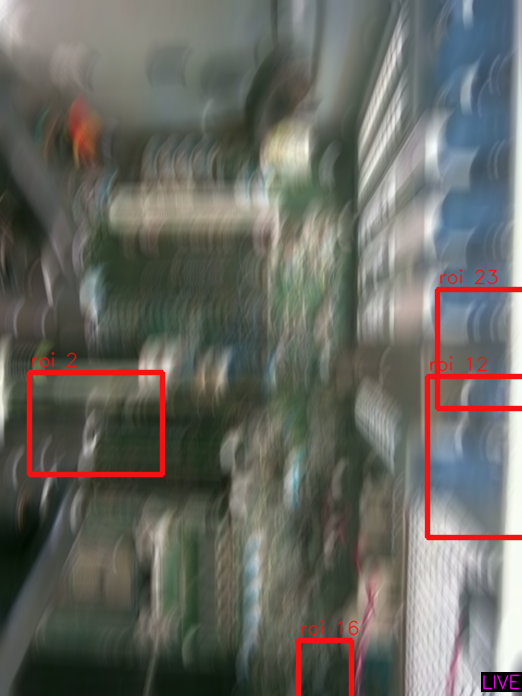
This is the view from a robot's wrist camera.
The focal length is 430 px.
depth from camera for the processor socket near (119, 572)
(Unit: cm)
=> 23.4
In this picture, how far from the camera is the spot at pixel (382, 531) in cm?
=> 20.9
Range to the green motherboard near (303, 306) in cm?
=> 22.4
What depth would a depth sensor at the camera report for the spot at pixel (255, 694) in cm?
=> 22.9
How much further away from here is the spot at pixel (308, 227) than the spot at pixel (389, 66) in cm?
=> 7.6
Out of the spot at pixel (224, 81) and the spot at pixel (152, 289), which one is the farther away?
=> spot at pixel (152, 289)
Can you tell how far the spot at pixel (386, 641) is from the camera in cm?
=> 19.6
